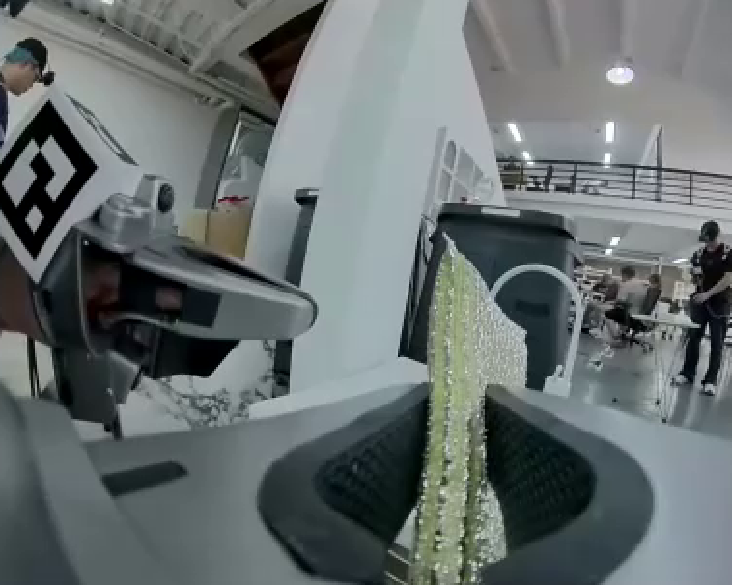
Report the point-to-point distance between the surface at (321, 265) and the surface at (236, 385).
About 1.5 feet
camera to the surface at (476, 126) distance pls
About 8.9 feet
How far is the scrubber from me, looking through this camera?
About 0.3 feet
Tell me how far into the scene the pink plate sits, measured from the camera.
I can't see the pink plate here.
